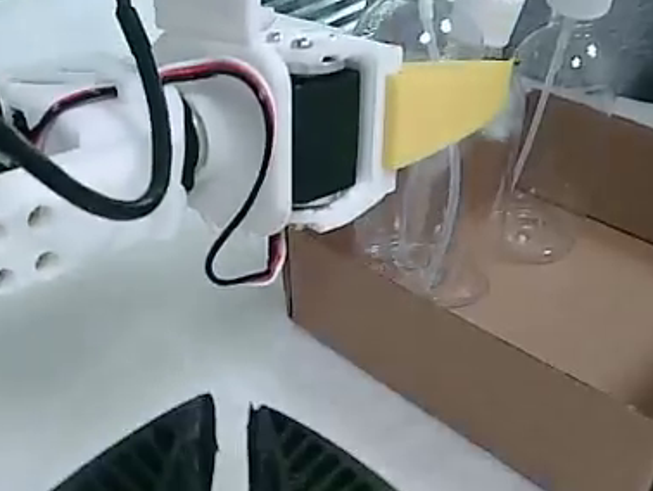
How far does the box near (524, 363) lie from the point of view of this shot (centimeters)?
~23.3 centimeters
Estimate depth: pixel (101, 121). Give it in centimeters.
~15.8 centimeters
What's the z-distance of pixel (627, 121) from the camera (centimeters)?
~34.7 centimeters
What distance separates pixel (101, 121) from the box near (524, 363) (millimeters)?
~142 millimeters
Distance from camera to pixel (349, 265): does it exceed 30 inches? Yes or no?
No
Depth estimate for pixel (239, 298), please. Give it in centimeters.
~33.8 centimeters
